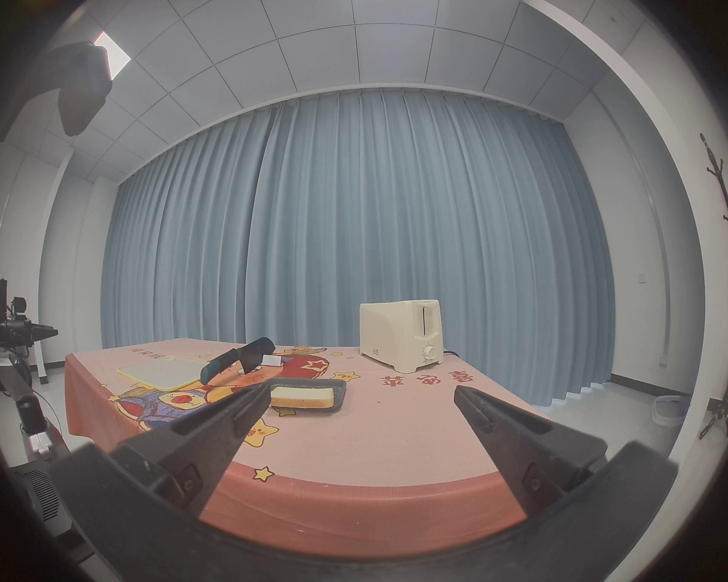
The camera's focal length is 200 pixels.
1. Locate a cream toaster and estimate the distance from the camera (meters).
402,334, 0.41 metres
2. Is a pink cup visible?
nope
3. In this picture, how far from the camera is the spot at pixel 344,336? Round it.
about 1.10 metres
4. Give me the range from the camera to the spot at pixel 487,194. Round it.
about 1.08 metres
